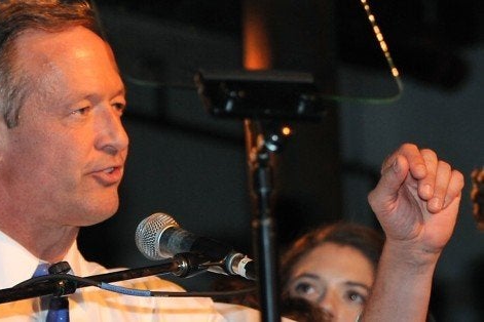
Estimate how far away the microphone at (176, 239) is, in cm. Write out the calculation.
Edges: (134, 238), (254, 262)
True span across the view ≈ 20.4 cm
Span in the image = √((254 - 134)² + (262 - 238)²) = 122 px
Focal length ≈ 2630 px
Depth = focal length × true span / span in the image = 2630 × 20.4 / 122 = 439.8 cm
